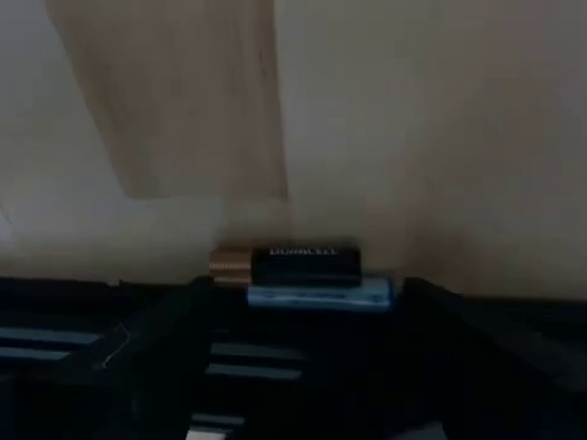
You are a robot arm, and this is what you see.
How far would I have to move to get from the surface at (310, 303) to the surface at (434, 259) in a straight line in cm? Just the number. 3.6
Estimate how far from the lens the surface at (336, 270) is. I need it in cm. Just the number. 10.6
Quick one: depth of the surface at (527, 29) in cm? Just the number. 7.1
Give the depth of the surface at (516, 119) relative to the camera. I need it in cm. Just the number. 8.2
